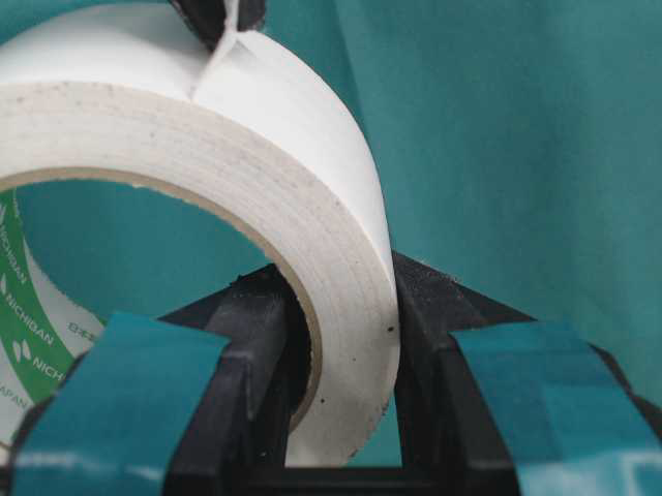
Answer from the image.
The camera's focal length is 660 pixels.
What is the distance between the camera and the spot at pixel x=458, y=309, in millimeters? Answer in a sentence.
From the lens, the spot at pixel x=458, y=309 is about 105 mm away.
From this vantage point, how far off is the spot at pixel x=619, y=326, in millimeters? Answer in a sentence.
In camera coordinates, the spot at pixel x=619, y=326 has a depth of 313 mm.
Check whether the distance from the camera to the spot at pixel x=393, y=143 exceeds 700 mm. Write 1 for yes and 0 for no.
0
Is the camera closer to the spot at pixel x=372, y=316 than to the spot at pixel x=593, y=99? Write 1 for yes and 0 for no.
1
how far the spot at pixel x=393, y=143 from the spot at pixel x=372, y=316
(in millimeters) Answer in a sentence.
The 3D distance between the spot at pixel x=393, y=143 and the spot at pixel x=372, y=316 comes to 199 mm.
